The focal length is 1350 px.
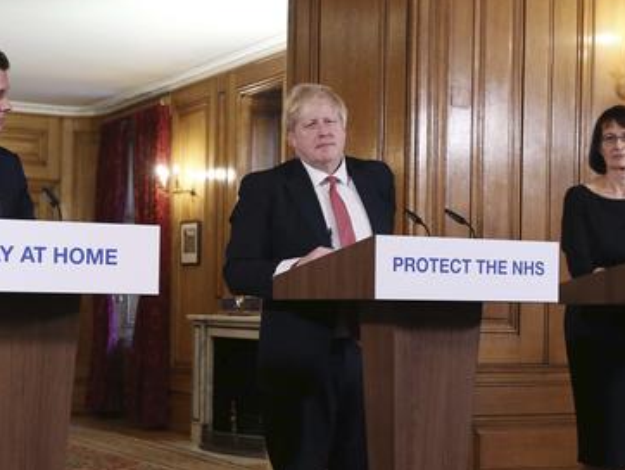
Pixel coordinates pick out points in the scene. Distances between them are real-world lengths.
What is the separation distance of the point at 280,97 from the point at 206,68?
1019 mm

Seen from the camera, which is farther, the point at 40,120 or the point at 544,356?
the point at 40,120

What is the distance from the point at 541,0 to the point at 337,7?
805mm

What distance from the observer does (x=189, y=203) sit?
10.8 meters

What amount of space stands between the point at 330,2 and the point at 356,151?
645mm

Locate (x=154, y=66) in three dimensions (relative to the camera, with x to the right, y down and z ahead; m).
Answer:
(-1.24, -1.32, 10.72)

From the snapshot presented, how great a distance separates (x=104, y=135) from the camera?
12419 mm

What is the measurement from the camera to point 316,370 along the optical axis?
346 centimetres

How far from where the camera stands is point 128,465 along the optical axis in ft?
26.6

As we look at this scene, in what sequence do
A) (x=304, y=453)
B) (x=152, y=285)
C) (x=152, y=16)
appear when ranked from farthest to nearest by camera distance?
(x=152, y=16) > (x=304, y=453) > (x=152, y=285)

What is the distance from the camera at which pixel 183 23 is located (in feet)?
30.2

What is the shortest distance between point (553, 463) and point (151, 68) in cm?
646

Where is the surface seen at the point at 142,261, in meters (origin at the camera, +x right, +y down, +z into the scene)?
(-0.34, 0.05, 2.68)

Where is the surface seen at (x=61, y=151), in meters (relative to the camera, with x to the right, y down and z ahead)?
(-2.34, -0.78, 12.67)

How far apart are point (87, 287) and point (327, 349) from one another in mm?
1002

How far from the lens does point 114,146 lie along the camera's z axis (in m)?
12.1

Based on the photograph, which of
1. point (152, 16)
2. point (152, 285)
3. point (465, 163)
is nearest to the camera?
point (152, 285)

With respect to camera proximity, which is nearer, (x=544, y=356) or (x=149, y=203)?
(x=544, y=356)

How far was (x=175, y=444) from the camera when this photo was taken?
31.4 feet

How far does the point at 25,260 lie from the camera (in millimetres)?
2565

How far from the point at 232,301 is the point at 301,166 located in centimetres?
602

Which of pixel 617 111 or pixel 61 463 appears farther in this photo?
pixel 617 111

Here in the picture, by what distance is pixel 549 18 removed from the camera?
5241 mm
